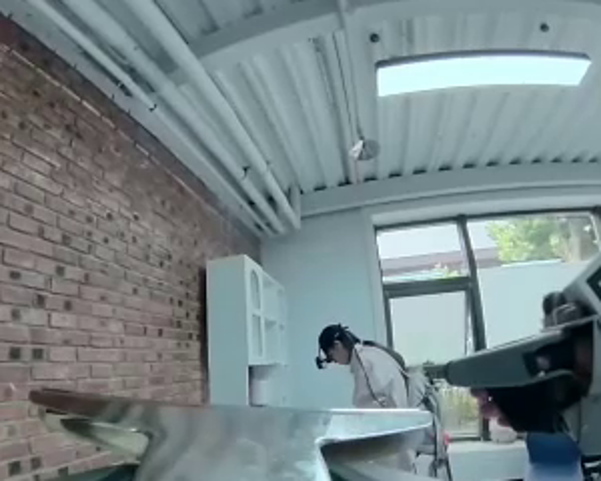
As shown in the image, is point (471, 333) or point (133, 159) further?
point (471, 333)

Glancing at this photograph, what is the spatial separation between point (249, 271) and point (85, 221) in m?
0.97

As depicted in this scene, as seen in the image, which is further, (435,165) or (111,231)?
(435,165)

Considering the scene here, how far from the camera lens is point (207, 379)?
1606mm

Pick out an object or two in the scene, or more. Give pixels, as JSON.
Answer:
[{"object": "blade", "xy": [257, 421]}]

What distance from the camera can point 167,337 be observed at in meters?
1.32

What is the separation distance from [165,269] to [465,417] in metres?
3.07

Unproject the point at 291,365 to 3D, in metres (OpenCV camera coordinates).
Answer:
(-0.056, 1.137, 2.610)

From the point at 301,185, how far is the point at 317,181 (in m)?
0.16

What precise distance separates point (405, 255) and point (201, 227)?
2.21 meters

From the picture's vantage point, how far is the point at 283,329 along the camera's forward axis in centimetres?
242.5

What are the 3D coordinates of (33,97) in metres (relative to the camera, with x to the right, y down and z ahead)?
(-0.896, -0.587, 0.824)

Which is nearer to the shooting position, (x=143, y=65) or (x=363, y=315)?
(x=143, y=65)

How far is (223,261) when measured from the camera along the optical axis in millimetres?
1746

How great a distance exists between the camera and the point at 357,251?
9.825ft

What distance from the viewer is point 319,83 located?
198.5 centimetres

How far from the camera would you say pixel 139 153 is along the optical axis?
1420mm

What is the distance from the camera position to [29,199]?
75.5 centimetres
